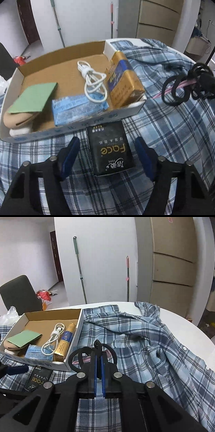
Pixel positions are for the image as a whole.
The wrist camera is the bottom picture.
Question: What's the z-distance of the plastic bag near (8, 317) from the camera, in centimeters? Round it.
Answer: ~32 cm.

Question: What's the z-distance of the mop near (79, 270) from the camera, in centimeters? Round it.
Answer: ~113 cm.

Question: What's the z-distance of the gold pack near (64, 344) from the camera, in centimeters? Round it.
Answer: ~19 cm.

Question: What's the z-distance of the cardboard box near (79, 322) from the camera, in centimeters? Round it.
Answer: ~27 cm.

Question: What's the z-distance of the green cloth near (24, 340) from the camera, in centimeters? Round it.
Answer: ~22 cm.

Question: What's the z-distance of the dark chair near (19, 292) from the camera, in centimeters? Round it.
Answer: ~74 cm.

